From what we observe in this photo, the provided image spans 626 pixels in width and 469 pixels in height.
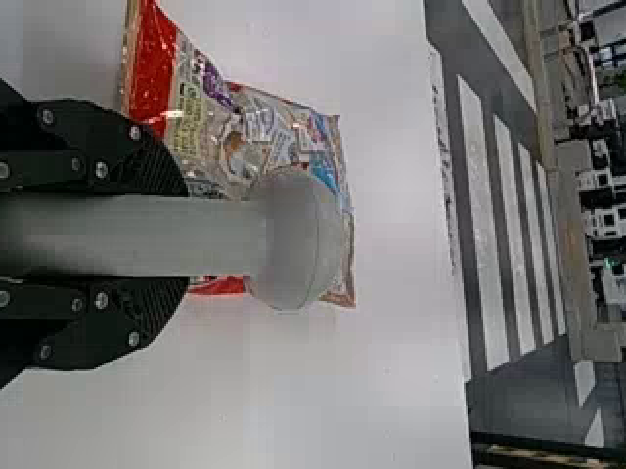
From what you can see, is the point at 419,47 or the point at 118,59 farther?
the point at 419,47

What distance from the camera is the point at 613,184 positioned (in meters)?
7.836

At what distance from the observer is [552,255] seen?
5.458m

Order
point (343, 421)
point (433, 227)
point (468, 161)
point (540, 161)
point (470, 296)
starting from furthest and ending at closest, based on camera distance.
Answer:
point (540, 161) → point (468, 161) → point (470, 296) → point (433, 227) → point (343, 421)

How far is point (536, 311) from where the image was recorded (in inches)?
168.82

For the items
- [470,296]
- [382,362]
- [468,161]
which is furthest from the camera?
[468,161]

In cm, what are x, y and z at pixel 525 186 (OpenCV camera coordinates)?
(235.3, -53.3, 465.3)

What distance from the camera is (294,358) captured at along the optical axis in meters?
0.351

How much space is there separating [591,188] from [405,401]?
351.88 inches

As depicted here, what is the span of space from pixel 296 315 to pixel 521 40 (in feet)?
21.900

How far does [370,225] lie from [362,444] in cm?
22.5

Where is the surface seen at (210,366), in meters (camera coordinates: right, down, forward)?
(-0.069, 0.089, 0.286)

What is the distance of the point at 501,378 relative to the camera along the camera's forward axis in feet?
10.300

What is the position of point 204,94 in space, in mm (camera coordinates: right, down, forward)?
(-66, -85, 258)

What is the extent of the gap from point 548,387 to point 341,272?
189.62 inches

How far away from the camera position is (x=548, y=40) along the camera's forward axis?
6.229 metres

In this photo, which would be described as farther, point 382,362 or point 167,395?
point 382,362

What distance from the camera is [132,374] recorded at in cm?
24.4

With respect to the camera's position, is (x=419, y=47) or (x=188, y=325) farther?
(x=419, y=47)

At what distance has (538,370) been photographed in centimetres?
405.8

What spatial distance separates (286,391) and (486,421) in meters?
2.899

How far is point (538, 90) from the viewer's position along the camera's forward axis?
5.971 metres

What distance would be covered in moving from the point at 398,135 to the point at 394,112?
0.107 feet
